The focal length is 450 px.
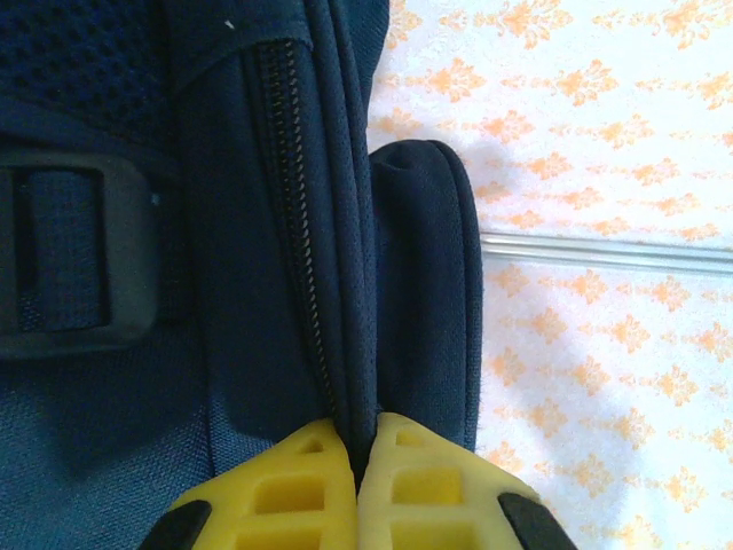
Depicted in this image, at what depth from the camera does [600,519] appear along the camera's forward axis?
2.036 ft

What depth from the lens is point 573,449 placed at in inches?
25.82

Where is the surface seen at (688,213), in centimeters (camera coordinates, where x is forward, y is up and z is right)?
(61.2, 8.6, 45.0)

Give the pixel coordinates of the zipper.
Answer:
(300, 229)

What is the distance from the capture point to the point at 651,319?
699 millimetres

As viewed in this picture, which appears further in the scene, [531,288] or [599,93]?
[531,288]

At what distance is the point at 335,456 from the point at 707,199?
2.262ft

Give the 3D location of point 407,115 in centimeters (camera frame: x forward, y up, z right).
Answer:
(50.8, 18.2, 5.2)

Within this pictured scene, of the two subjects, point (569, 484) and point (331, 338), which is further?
point (569, 484)

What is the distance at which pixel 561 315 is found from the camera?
72.3 centimetres

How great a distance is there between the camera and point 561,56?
404 mm

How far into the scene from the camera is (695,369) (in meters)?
0.67

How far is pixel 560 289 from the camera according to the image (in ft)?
2.42

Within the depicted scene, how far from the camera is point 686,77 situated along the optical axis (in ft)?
1.33

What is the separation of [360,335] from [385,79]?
433mm

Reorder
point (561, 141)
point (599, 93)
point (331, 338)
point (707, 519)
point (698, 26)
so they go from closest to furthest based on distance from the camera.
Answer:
point (331, 338)
point (698, 26)
point (599, 93)
point (561, 141)
point (707, 519)

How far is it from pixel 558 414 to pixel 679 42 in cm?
50.4

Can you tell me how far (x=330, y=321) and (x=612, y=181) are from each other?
60.4cm
